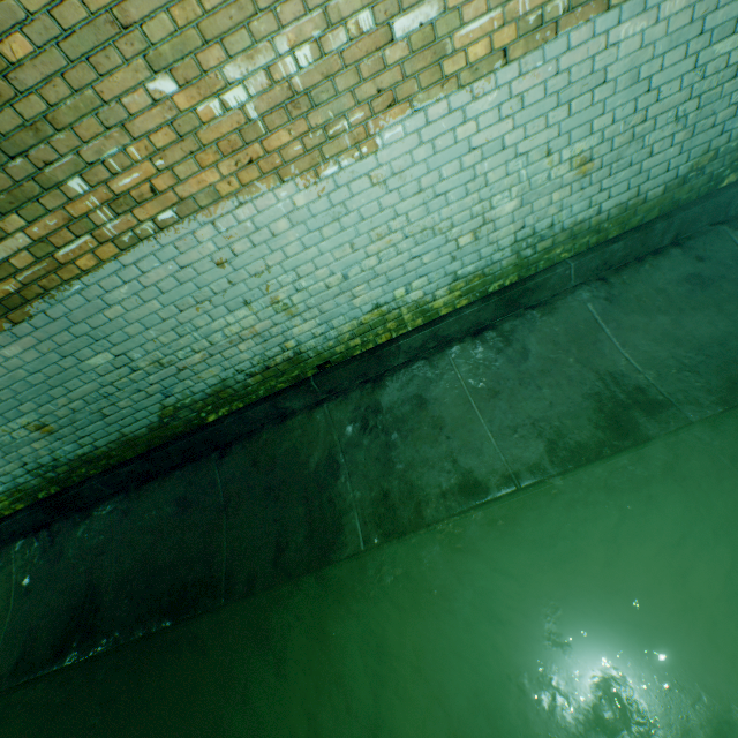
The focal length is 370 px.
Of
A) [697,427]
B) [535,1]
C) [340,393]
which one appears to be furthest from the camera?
[340,393]

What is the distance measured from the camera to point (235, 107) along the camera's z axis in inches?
82.8

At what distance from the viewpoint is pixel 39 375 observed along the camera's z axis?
2973 millimetres

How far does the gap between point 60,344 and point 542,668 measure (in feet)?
12.9

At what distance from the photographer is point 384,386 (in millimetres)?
3439

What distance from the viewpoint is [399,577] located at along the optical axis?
2.70 metres

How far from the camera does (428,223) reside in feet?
9.17

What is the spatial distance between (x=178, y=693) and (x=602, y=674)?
2898 mm

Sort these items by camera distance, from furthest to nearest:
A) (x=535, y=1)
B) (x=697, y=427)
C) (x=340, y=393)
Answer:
(x=340, y=393) → (x=697, y=427) → (x=535, y=1)

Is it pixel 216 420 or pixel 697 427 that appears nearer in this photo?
pixel 697 427

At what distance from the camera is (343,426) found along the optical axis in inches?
135

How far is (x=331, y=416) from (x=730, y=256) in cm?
363

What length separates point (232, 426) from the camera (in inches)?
142

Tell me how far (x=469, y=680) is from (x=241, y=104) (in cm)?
359

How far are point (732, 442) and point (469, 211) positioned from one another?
239 centimetres

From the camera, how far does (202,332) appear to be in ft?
9.89

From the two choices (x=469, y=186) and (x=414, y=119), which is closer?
(x=414, y=119)

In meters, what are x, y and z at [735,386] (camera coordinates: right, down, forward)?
(2.54, 0.12, 2.56)

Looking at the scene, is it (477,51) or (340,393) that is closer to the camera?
(477,51)

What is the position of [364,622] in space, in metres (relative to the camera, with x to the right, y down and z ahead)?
(-0.03, 1.78, 2.59)

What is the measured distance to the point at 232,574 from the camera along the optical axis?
10.1 feet

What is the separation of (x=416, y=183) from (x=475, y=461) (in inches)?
83.6

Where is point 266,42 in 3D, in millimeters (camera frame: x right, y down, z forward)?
(-536, -1717, 1938)
